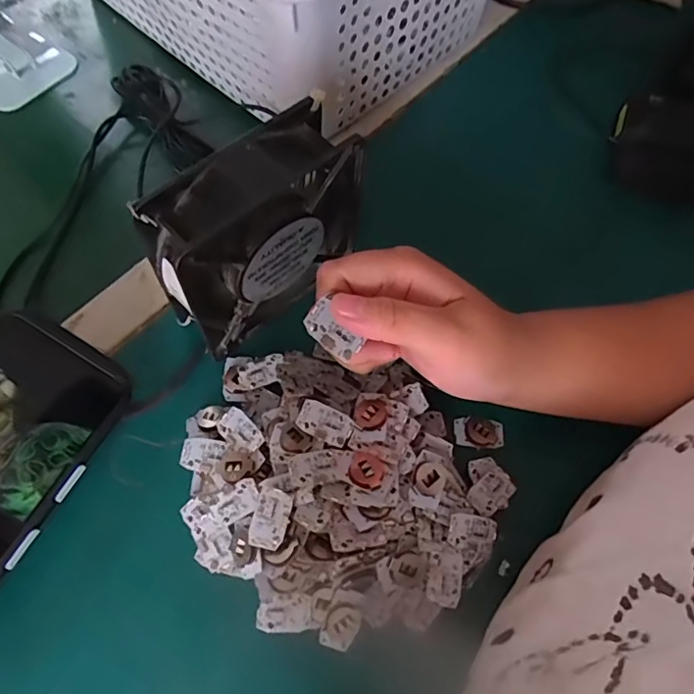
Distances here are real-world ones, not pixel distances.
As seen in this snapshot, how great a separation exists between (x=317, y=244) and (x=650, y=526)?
0.223 metres

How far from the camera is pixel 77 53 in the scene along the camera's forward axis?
0.488 m

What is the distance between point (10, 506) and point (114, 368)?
0.086m

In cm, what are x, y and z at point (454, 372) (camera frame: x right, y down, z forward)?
(4.9, 1.2, 25.1)

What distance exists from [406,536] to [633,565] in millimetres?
113

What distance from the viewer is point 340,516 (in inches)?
11.73

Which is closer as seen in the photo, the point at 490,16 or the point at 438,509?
the point at 438,509

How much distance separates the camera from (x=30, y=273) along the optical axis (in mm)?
386

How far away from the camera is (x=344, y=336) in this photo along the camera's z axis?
0.817 feet

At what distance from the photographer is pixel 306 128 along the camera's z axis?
11.66 inches

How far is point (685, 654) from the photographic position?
18.2 cm

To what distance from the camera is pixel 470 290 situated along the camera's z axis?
0.264 metres

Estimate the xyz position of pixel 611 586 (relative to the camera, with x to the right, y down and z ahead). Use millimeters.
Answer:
(111, 100, 232)

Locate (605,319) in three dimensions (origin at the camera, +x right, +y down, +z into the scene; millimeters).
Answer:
(141, -15, 302)

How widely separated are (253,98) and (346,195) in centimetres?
13.2

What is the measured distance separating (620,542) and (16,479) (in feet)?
0.963

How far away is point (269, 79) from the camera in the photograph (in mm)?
387

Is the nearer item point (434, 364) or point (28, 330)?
point (434, 364)

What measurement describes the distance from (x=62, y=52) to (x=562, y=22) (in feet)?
1.475

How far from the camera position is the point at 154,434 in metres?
0.333

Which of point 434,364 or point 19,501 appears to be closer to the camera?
point 434,364

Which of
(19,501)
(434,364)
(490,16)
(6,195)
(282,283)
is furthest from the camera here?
(490,16)

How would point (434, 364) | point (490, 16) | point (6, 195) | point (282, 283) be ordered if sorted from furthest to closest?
point (490, 16) → point (6, 195) → point (282, 283) → point (434, 364)
